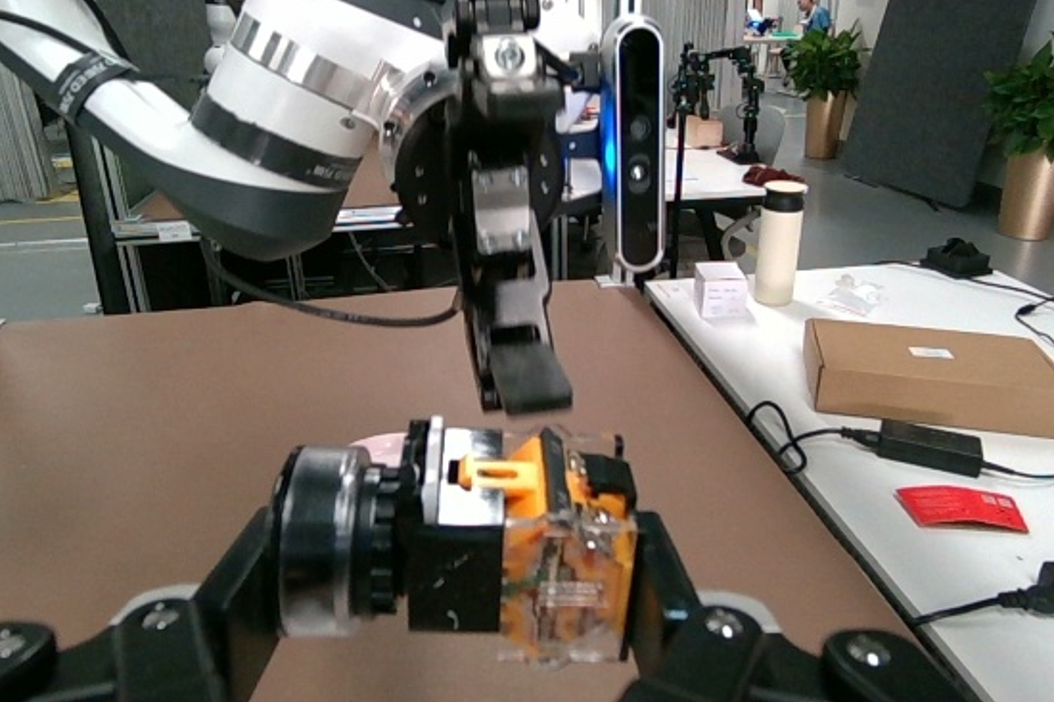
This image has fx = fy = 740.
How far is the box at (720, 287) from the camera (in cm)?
131.6
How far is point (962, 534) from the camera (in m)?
0.75
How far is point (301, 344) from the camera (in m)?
1.20
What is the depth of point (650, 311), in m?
1.29
